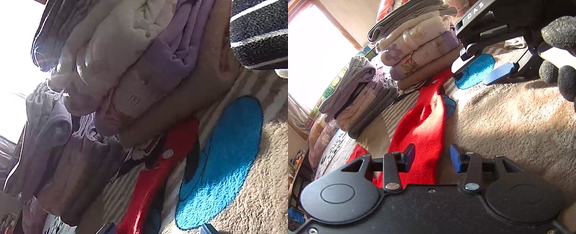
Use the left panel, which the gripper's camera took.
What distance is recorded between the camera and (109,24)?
23.4 centimetres

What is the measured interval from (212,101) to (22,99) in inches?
70.18

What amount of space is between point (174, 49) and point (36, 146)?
12.83 inches

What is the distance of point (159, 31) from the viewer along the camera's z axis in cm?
23.4

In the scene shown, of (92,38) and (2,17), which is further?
(2,17)

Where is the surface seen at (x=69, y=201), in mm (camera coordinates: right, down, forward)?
(-153, 165, 495)

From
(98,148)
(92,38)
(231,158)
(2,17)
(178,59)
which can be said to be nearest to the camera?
(231,158)

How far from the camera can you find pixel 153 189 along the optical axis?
24.2cm

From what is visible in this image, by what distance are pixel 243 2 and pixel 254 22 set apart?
15mm

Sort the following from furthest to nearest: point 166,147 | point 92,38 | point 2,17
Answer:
point 2,17, point 166,147, point 92,38

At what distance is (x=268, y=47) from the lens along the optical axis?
0.091 metres

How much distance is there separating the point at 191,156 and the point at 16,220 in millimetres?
2138

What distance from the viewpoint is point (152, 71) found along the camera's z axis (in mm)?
244

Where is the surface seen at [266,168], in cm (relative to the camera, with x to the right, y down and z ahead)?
(6.9, 2.7, 13.6)

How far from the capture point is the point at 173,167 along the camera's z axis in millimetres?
251

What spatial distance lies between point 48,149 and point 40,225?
1269 millimetres

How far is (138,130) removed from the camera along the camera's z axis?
346mm

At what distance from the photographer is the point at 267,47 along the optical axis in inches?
3.61

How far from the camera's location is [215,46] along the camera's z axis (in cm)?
23.6

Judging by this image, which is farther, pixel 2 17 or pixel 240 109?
pixel 2 17

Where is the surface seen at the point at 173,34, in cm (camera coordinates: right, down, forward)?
(2.7, -7.8, 24.0)

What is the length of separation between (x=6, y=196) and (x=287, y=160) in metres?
2.334
